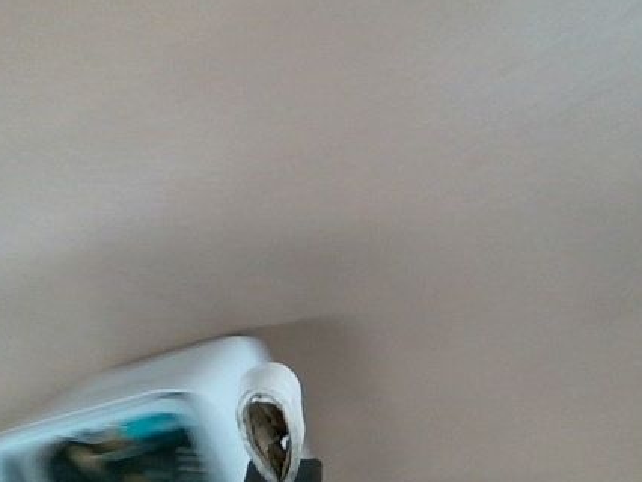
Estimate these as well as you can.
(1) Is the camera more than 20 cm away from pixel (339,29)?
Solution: Yes
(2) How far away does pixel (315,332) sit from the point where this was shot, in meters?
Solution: 0.40 m
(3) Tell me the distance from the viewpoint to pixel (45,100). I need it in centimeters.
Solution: 40 cm
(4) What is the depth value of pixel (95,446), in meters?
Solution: 0.33 m
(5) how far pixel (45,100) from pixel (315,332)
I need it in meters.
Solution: 0.24 m
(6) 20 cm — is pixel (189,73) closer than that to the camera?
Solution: No
